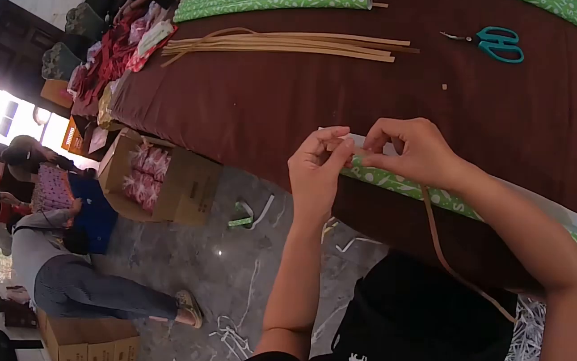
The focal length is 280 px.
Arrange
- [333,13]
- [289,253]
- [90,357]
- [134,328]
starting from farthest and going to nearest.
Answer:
[134,328] > [90,357] > [333,13] > [289,253]

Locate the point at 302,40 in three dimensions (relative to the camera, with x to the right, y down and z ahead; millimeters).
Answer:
(23, -287, 510)

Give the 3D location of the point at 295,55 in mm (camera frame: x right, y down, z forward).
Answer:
(11, -246, 504)

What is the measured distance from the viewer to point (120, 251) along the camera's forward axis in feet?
6.35

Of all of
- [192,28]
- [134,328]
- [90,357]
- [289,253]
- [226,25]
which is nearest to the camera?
[289,253]

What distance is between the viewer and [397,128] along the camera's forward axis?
28.2 cm

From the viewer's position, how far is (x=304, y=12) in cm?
53.9

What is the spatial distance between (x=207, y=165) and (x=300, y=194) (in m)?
1.16

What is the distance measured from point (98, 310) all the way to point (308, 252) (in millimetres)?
1666

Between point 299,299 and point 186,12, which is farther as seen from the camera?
point 186,12

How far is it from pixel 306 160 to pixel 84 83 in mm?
2657

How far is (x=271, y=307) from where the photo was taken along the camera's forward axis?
1.219 feet

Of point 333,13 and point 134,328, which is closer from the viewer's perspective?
point 333,13

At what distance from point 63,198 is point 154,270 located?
1.05 metres

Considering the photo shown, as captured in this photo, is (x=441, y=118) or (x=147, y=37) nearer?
(x=441, y=118)

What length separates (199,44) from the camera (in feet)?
2.19

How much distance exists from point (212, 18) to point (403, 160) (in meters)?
0.72

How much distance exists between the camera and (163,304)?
1.65 metres

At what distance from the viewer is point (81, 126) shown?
2318 millimetres

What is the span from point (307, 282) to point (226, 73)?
1.550 feet

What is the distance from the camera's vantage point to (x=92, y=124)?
202.6 cm

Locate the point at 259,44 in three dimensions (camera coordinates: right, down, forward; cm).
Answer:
(-7.0, -30.5, 56.0)

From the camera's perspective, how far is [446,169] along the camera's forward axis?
0.837 feet
